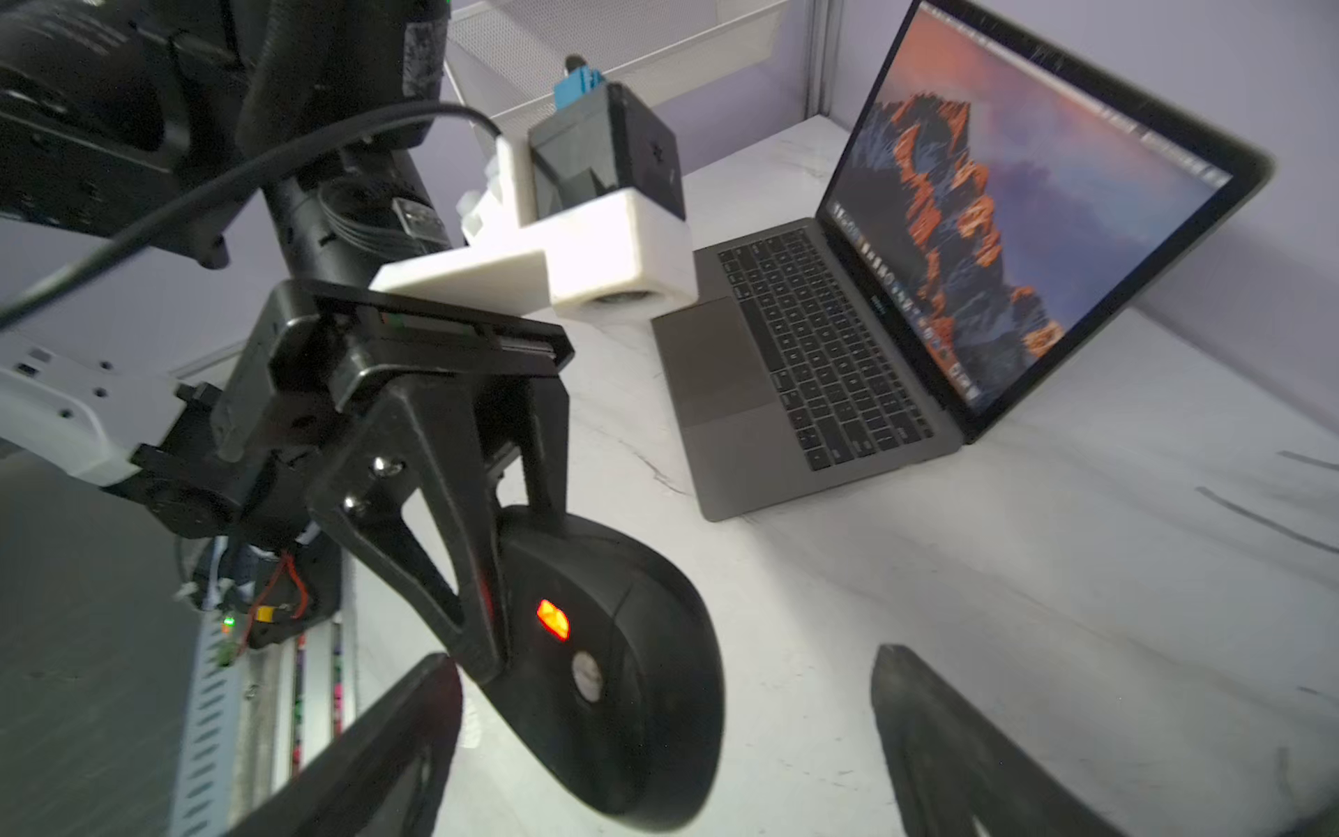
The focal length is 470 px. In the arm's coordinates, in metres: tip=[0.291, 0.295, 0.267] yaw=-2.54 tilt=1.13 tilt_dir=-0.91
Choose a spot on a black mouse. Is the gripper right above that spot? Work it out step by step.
Black mouse: at (623, 689)
Going straight down, the gripper lands at: (666, 680)
Offset right in the picture ≈ -0.010 m
Offset up in the picture ≈ 0.000 m
Picture right, in the arm's axes = (cos(yaw), sin(yaw)) = (cos(-2.54), sin(-2.54)) = (-0.824, -0.566)
Picture up, in the arm's axes = (-sin(yaw), cos(yaw)) = (0.566, -0.824)
Move = offset right × picture right + offset up × picture up = -0.010 × (-0.824, -0.566) + 0.000 × (0.566, -0.824) = (0.008, 0.006) m
New position = tip + move = (0.291, 0.295) + (0.008, 0.006) = (0.299, 0.301) m
Length of the move = √(0.008² + 0.006²) = 0.010 m
Lined up (within 0.02 m)? 0.010 < 0.02, so yes
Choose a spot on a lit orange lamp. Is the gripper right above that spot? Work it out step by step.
Lit orange lamp: at (553, 619)
Going straight down, the gripper lands at: (666, 680)
Offset right in the picture ≈ -0.029 m
Offset up in the picture ≈ 0.014 m
Picture right, in the arm's axes = (cos(yaw), sin(yaw)) = (cos(-2.54), sin(-2.54)) = (-0.824, -0.566)
Picture up, in the arm's axes = (-sin(yaw), cos(yaw)) = (0.566, -0.824)
Move = offset right × picture right + offset up × picture up = -0.029 × (-0.824, -0.566) + 0.014 × (0.566, -0.824) = (0.032, 0.005) m
New position = tip + move = (0.291, 0.295) + (0.032, 0.005) = (0.323, 0.300) m
Length of the move = √(0.032² + 0.005²) = 0.032 m
Lined up (within 0.02 m)? 0.032 ≥ 0.02, so no
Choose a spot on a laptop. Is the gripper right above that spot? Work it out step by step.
Laptop: at (724, 406)
Going straight down, the gripper lands at: (666, 680)
Offset right in the picture ≈ 0.025 m
Offset up in the picture ≈ 0.243 m
Picture right, in the arm's axes = (cos(yaw), sin(yaw)) = (cos(-2.54), sin(-2.54)) = (-0.824, -0.566)
Picture up, in the arm's axes = (-sin(yaw), cos(yaw)) = (0.566, -0.824)
Move = offset right × picture right + offset up × picture up = 0.025 × (-0.824, -0.566) + 0.243 × (0.566, -0.824) = (0.117, -0.214) m
New position = tip + move = (0.291, 0.295) + (0.117, -0.214) = (0.408, 0.081) m
Length of the move = √(0.117² + (-0.214)²) = 0.244 m
Lined up (within 0.02 m)? 0.244 ≥ 0.02, so no
